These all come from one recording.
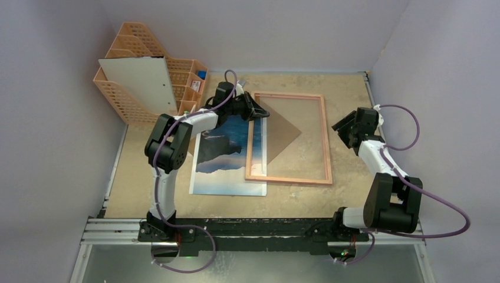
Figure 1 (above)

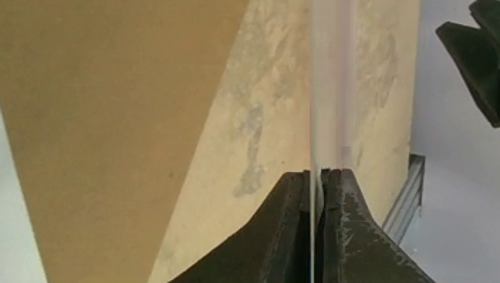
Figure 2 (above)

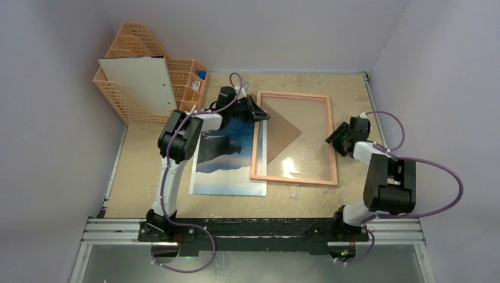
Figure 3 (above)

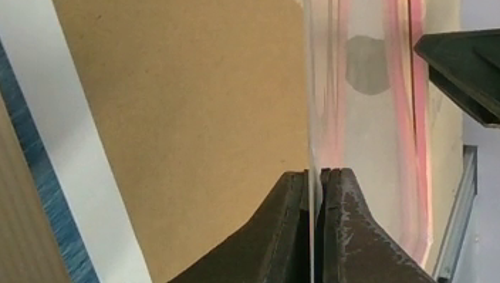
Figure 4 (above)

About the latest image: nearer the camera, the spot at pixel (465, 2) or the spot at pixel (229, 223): the spot at pixel (229, 223)
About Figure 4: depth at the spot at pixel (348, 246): 95 mm
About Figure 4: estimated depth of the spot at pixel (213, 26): 205 mm
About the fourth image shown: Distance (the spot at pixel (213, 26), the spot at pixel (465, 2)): 510 mm
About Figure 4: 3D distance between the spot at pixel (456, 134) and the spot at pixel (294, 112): 434 mm
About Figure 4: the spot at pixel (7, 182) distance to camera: 143 mm
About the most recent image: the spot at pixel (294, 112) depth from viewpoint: 272 mm
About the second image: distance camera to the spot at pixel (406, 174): 748 mm
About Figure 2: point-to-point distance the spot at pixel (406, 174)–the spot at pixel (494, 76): 351 mm
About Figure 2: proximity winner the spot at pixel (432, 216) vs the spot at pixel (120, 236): the spot at pixel (120, 236)
